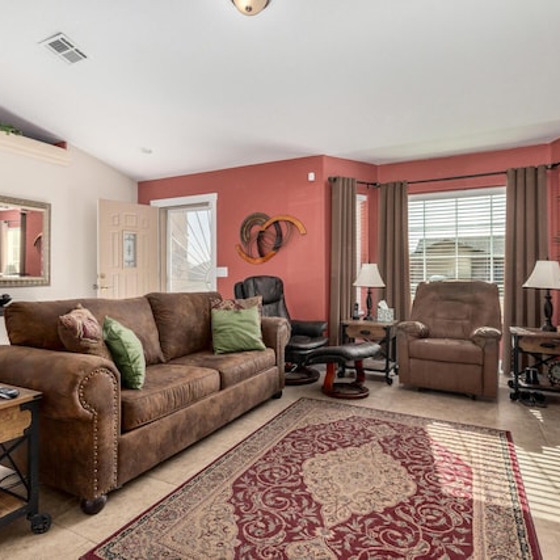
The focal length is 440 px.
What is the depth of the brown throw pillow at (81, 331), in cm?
227.5
